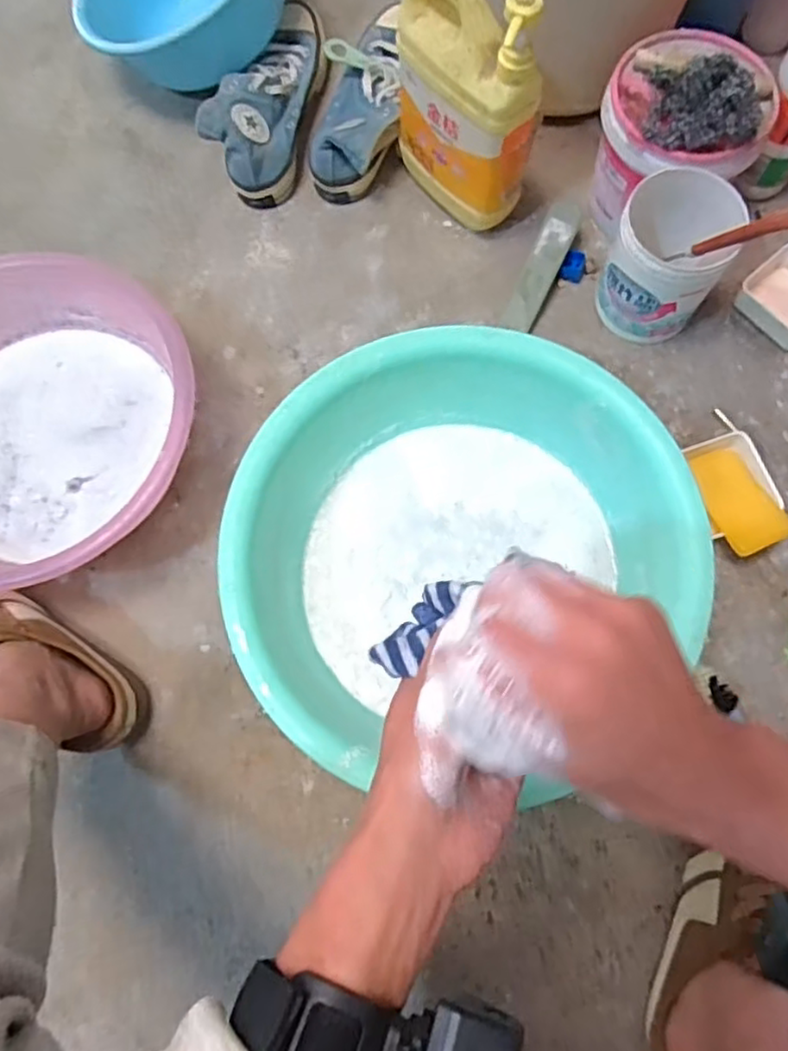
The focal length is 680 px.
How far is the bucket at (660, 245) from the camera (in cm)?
67.1
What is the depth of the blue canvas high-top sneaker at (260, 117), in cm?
77.3
